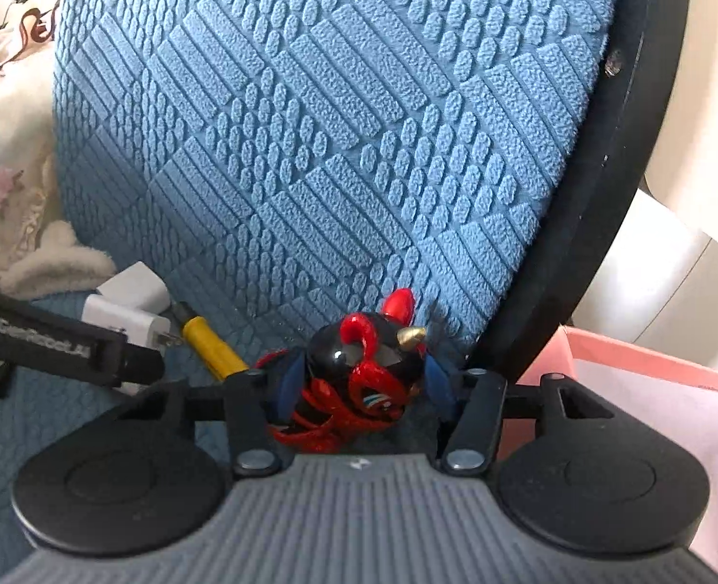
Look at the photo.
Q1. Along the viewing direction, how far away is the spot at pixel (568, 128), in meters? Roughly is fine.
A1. 0.12

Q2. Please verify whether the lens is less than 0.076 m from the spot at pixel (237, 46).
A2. nope

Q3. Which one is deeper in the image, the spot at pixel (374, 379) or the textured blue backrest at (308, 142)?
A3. textured blue backrest at (308, 142)

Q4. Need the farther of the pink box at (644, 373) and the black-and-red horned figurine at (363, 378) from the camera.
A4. pink box

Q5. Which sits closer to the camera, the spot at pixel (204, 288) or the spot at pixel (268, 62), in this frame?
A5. spot at pixel (268, 62)

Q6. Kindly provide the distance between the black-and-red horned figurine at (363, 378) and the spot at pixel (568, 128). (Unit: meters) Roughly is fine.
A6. 0.14

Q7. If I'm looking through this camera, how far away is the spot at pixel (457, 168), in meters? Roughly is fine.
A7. 0.15

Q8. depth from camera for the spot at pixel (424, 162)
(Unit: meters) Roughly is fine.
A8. 0.16

